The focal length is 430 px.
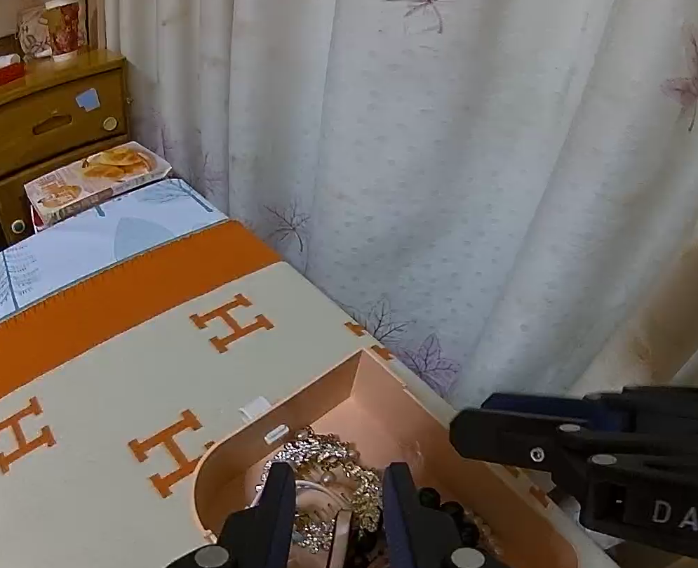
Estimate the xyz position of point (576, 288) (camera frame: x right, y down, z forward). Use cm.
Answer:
(15.4, -0.3, 26.5)

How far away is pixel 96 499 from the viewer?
192 millimetres

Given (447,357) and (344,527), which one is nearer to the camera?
(344,527)

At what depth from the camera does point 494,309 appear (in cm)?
32.0

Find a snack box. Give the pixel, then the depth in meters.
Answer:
[102,180], 0.644 meters

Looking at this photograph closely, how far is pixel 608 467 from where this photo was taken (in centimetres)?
8.1

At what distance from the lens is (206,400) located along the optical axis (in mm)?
256

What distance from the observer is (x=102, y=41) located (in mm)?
852

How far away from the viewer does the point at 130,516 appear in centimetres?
19.0

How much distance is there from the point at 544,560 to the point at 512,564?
0.024 meters

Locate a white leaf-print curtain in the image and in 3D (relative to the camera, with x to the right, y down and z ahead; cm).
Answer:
(475, 137), at (10.2, -12.3, 33.0)

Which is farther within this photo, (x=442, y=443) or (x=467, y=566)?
(x=442, y=443)

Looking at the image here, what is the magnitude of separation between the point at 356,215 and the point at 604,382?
10.23 inches

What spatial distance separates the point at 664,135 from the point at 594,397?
163 millimetres

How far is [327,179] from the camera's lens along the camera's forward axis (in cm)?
39.6

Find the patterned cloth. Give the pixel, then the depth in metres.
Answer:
(19,453), 0.199 metres

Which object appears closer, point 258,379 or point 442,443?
point 442,443

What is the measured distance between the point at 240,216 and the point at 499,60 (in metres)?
0.427

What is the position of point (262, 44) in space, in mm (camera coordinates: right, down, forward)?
(-95, -287, 447)

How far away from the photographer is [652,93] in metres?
0.179
